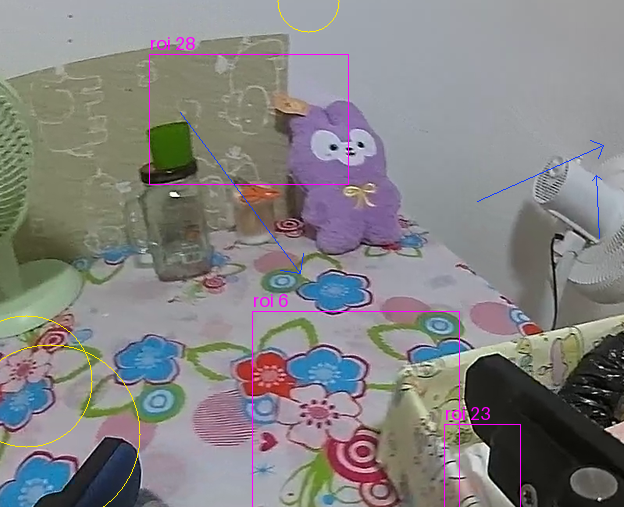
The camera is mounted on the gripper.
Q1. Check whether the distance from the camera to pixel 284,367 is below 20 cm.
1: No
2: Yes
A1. 1: No

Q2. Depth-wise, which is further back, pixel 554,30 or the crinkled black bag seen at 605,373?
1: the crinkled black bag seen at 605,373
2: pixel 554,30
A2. 2: pixel 554,30

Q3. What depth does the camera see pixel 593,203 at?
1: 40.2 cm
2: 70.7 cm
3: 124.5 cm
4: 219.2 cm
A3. 2: 70.7 cm

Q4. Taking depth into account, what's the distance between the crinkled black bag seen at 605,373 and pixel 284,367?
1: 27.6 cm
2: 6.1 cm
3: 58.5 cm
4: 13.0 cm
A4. 1: 27.6 cm

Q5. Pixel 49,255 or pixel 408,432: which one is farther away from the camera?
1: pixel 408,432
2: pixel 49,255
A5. 2: pixel 49,255

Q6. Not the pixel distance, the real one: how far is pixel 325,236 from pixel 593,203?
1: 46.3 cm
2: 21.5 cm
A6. 1: 46.3 cm

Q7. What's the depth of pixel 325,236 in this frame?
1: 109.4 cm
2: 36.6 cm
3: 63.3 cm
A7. 3: 63.3 cm

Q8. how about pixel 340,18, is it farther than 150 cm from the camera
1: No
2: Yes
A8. 1: No

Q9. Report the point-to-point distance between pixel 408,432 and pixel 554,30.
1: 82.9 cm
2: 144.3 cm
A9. 1: 82.9 cm

